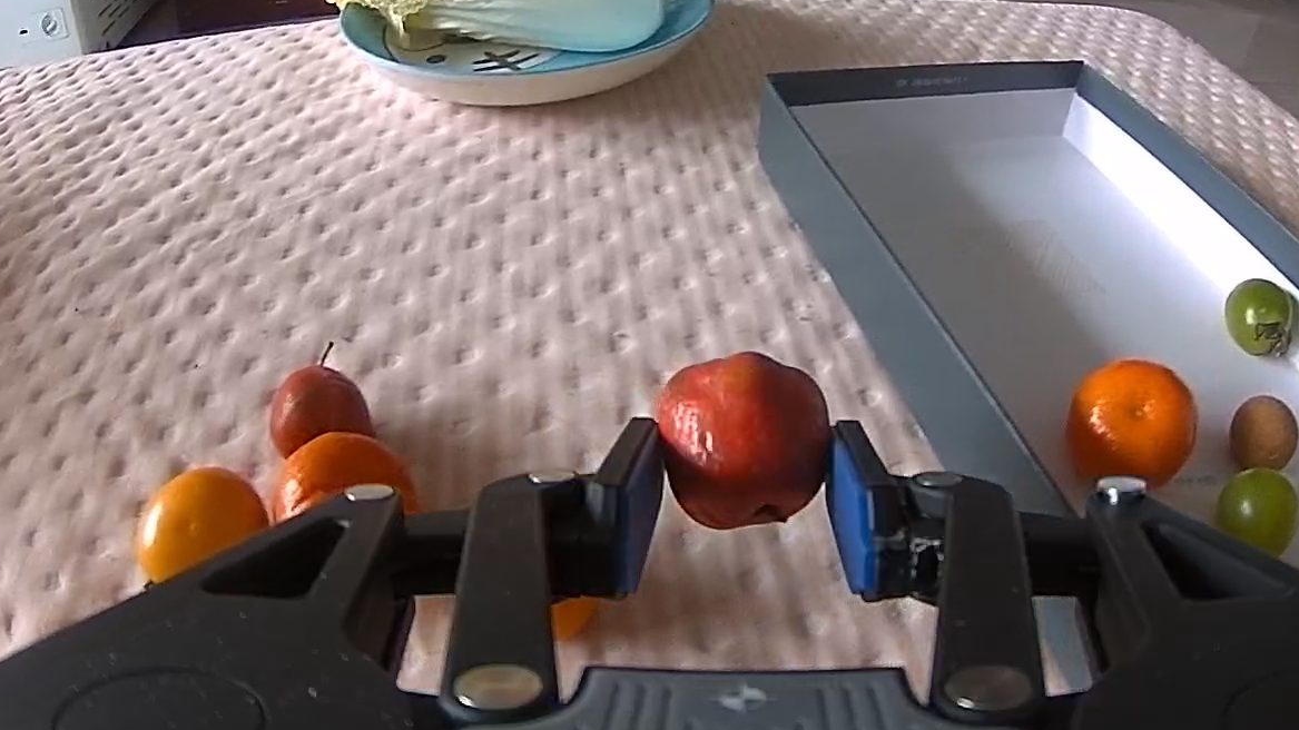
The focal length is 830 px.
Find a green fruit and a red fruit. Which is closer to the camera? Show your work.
Green fruit: at (1258, 504), depth ≈ 19.5 cm
Red fruit: at (745, 424), depth ≈ 14.4 cm
Depths: 14.4 < 19.5
Closer to the camera: red fruit
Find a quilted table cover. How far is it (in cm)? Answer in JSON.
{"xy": [101, 254], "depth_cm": 27.1}
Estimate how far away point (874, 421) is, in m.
0.249
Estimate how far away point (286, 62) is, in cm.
40.9
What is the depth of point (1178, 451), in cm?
20.6
